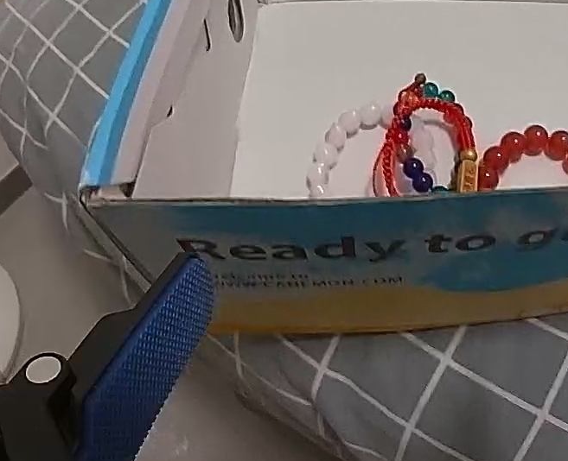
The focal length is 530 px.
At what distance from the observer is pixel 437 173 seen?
0.257 meters

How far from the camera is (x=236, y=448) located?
29.37 inches

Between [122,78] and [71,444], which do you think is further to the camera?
[122,78]

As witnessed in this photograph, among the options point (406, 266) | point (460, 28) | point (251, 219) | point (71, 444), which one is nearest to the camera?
point (71, 444)

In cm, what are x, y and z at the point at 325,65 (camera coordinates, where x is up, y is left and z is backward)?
(9.7, -2.3, -30.4)

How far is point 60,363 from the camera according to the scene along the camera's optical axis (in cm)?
8.3

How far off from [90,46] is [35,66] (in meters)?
0.053

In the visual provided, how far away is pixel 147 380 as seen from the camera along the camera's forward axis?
93 millimetres

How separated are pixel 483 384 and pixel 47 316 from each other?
84.3 cm

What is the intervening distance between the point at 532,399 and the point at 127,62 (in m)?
0.202

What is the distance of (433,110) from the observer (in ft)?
0.901

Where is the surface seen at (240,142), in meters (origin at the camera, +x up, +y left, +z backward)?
(0.047, 0.024, -0.285)

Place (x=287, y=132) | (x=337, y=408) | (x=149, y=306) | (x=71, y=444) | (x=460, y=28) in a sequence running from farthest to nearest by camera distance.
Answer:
(x=460, y=28) > (x=287, y=132) > (x=337, y=408) > (x=149, y=306) > (x=71, y=444)

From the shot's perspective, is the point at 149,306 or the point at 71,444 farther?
the point at 149,306

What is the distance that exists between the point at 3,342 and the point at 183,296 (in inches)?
35.05

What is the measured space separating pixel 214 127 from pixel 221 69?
34 mm

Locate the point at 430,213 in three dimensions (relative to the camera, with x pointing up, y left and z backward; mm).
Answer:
(4, -36, -130)

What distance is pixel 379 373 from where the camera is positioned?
0.230 metres

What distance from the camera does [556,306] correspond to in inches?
7.82

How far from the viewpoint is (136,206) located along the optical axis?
0.137 m

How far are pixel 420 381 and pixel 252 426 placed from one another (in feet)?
1.954

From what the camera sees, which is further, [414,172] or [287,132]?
[287,132]

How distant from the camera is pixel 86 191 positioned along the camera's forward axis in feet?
0.457
